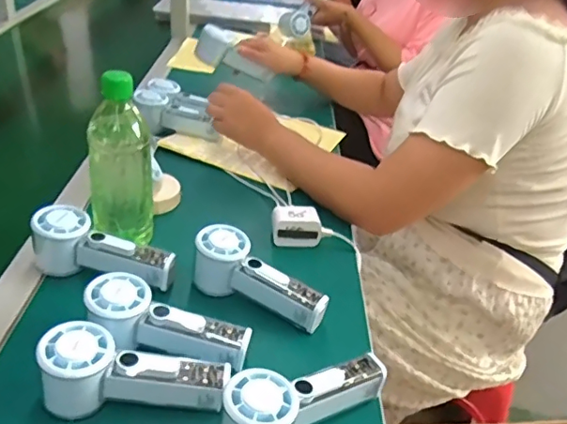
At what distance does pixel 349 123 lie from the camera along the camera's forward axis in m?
1.37

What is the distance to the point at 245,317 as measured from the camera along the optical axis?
575 mm

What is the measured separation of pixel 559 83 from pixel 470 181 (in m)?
0.15

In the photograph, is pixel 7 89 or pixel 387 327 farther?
pixel 7 89

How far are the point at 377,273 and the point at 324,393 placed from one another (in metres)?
0.41

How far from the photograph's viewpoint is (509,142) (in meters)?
0.66

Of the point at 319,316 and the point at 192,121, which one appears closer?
the point at 319,316

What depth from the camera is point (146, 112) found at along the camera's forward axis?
2.870ft

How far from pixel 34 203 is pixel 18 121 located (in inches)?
8.80

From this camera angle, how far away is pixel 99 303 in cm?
47.6

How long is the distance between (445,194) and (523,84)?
16.5 centimetres

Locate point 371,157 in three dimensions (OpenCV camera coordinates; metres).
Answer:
(0.223, -0.139, 1.384)

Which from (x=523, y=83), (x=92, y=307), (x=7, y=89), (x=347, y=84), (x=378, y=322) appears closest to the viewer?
(x=92, y=307)

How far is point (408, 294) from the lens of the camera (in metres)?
0.82

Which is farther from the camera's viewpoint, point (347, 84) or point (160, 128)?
point (347, 84)

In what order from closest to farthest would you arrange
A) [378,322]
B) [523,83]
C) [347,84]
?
[523,83], [378,322], [347,84]

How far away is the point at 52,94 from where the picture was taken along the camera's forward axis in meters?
2.39

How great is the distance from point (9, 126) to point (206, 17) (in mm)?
579

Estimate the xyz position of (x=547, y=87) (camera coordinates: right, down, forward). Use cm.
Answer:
(31.5, -14.8, 65.1)

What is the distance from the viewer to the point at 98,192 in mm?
592

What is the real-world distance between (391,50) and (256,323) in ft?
2.83

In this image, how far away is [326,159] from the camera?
30.64 inches

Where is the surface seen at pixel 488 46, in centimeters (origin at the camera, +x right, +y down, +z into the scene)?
(23.8, -19.2, 63.3)
